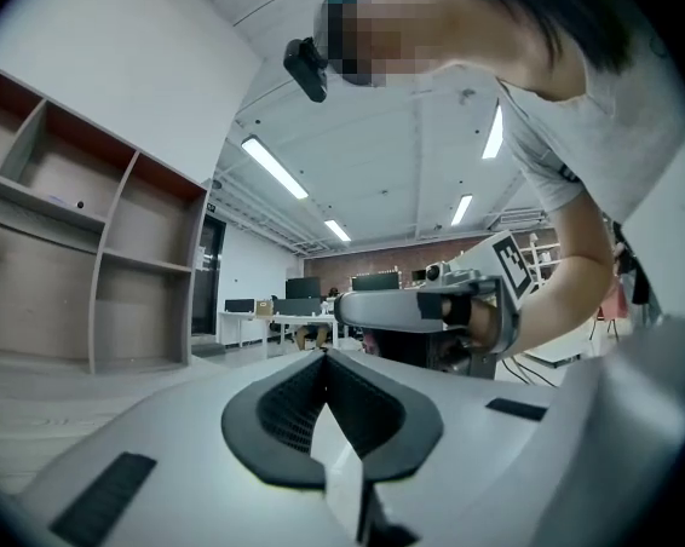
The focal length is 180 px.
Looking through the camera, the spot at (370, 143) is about 2.00 meters away.
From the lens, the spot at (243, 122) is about 1.44 meters away.
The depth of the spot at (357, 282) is 2.34 meters.
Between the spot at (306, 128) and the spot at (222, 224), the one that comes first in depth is the spot at (306, 128).
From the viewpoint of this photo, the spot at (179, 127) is 0.43 meters away.
